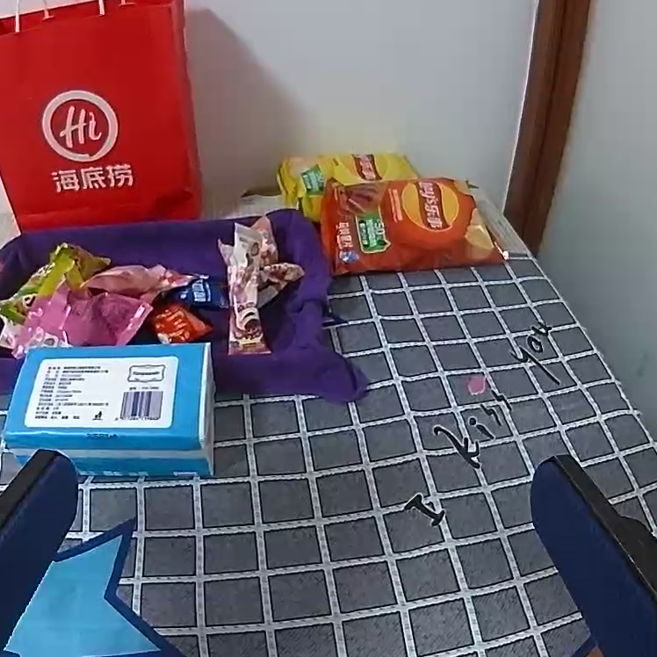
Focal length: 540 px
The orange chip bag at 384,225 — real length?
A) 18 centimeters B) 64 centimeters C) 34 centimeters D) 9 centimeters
A
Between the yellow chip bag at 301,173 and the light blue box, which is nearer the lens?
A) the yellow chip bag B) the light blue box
B
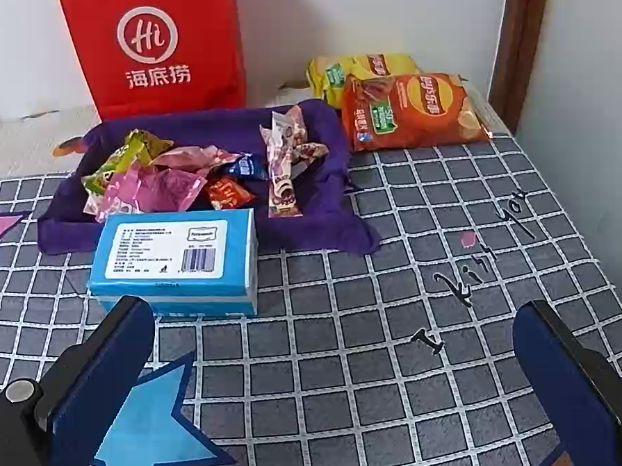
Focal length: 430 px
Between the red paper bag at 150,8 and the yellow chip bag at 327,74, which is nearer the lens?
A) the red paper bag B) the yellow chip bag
A
